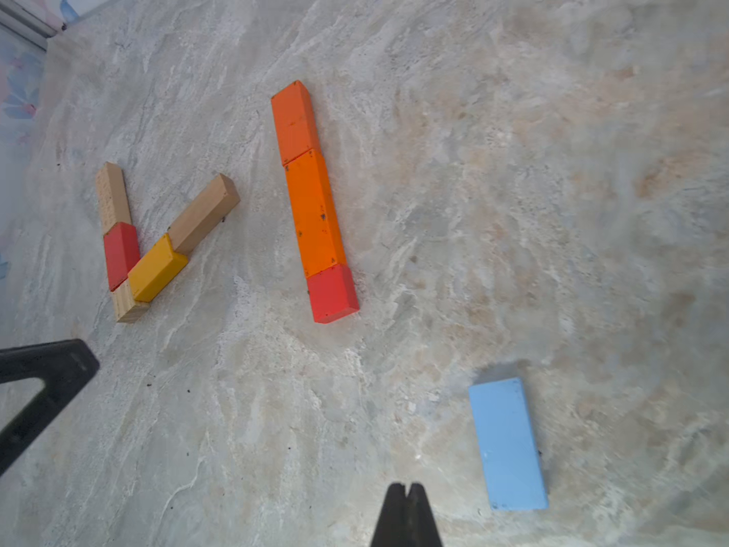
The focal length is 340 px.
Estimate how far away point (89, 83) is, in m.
0.435
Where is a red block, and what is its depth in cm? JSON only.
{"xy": [334, 301], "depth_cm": 23.3}
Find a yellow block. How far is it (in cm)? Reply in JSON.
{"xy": [153, 271], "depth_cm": 31.2}
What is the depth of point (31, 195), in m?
0.459
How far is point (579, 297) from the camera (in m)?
0.189
